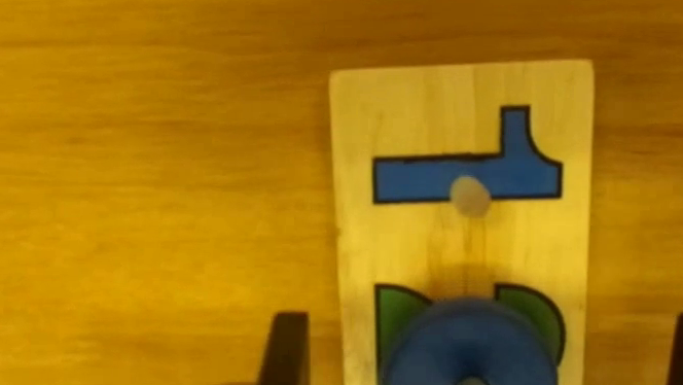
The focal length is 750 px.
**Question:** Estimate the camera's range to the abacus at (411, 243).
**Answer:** Roughly 7in

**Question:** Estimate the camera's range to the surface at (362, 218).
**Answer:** Roughly 7in

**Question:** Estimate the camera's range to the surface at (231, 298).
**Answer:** Roughly 7in

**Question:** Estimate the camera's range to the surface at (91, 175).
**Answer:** Roughly 7in

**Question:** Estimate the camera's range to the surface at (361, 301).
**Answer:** Roughly 7in

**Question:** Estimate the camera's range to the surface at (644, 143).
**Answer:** Roughly 6in

